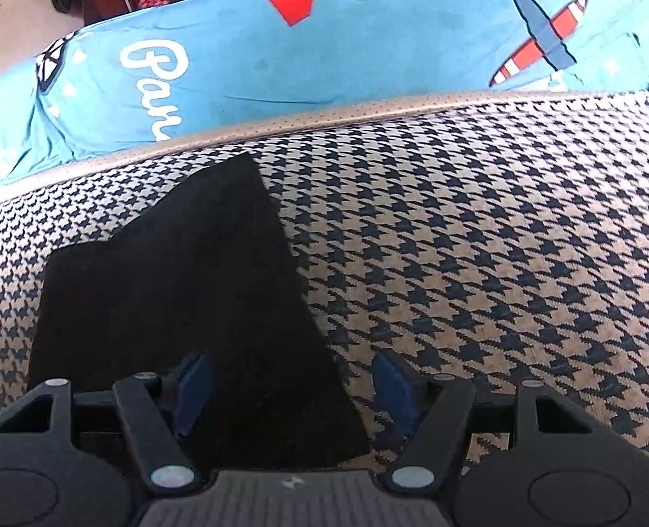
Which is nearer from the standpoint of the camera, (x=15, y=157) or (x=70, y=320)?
(x=70, y=320)

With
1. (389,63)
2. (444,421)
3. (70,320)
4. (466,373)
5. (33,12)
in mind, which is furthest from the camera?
(33,12)

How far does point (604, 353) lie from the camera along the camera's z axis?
0.188 metres

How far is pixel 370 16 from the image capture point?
40.2 centimetres

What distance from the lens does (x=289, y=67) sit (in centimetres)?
42.6

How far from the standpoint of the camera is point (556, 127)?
368mm

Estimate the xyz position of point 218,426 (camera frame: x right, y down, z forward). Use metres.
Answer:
(-0.044, 0.070, 0.160)

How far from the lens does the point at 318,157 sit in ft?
1.242

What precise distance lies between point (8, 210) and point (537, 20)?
2.395 ft

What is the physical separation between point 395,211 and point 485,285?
0.095m

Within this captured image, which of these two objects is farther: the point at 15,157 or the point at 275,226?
the point at 15,157

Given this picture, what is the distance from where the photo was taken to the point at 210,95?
437 millimetres

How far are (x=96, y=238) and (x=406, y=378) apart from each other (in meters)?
0.335

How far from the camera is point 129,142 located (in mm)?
456

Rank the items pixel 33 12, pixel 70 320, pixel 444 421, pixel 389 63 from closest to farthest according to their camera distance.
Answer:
pixel 444 421, pixel 70 320, pixel 389 63, pixel 33 12

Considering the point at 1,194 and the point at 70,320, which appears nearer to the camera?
the point at 70,320

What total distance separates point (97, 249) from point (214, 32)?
29.0 cm

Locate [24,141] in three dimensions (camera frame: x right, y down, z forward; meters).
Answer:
(-0.418, -0.173, 0.442)

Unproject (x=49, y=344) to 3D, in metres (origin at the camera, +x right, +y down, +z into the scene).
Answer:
(-0.180, 0.055, 0.222)

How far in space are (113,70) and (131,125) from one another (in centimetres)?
7.7

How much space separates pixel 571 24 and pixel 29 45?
6.206ft

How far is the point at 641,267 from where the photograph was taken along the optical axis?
224mm

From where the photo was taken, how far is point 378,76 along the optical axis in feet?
1.410
